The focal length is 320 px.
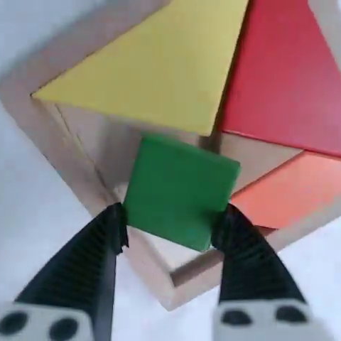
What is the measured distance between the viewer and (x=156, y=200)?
123 mm

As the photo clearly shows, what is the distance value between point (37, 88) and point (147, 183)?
5.7 cm

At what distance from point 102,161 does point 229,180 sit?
55mm

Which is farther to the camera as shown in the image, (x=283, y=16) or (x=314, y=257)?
(x=314, y=257)

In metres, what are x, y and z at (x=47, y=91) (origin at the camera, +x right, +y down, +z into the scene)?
(-0.048, -0.031, 0.125)

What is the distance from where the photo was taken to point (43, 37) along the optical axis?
126mm

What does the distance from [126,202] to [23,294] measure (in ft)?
0.163

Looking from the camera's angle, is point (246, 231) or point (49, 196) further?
point (49, 196)

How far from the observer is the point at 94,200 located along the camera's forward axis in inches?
5.66

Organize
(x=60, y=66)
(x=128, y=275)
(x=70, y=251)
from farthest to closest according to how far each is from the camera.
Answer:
1. (x=128, y=275)
2. (x=60, y=66)
3. (x=70, y=251)

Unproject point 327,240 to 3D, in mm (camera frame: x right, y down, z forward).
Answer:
(80, 36, 169)

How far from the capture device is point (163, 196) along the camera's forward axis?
12.2 centimetres

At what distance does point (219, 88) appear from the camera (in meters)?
0.130

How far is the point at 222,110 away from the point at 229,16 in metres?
0.035

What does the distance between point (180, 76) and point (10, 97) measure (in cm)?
6.8

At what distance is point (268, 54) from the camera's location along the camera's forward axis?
0.129m

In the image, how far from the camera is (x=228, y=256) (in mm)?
102

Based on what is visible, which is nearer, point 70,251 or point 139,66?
point 70,251

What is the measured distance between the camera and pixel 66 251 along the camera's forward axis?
0.100 meters

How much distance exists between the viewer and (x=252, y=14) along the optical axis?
0.405 ft

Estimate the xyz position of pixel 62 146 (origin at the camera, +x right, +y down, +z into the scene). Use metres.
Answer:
(-0.046, -0.010, 0.134)

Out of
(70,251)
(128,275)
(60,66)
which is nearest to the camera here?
(70,251)

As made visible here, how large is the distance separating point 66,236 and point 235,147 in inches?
3.44
